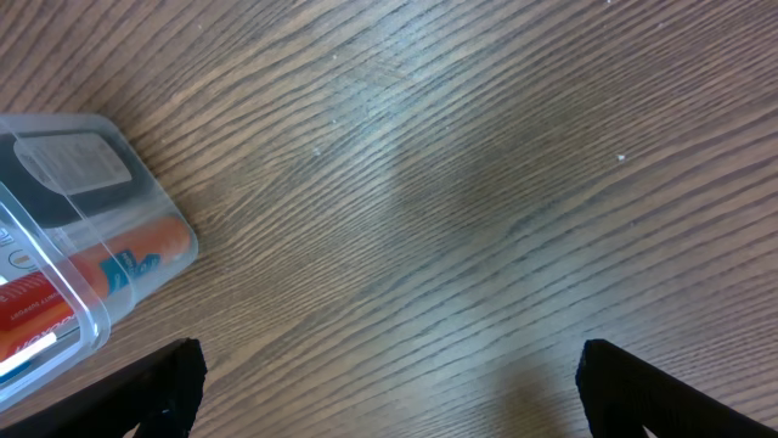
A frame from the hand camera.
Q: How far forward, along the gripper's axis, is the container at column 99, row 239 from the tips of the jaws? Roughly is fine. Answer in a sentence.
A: To be level with the container at column 99, row 239, the gripper must still advance 0.10 m.
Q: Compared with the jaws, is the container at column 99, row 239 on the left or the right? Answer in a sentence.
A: The side of the gripper that the container at column 99, row 239 is on is the left.
